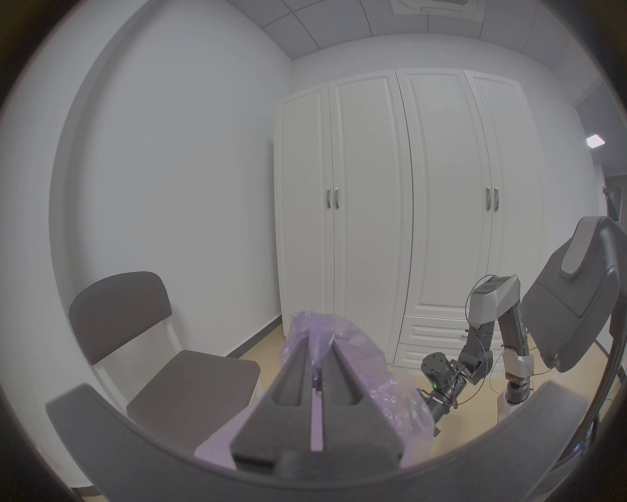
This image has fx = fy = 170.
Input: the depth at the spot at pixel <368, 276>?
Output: 863 millimeters
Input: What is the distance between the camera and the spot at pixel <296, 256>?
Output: 1042 millimeters
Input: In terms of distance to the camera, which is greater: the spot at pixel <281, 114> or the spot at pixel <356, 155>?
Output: the spot at pixel <281, 114>
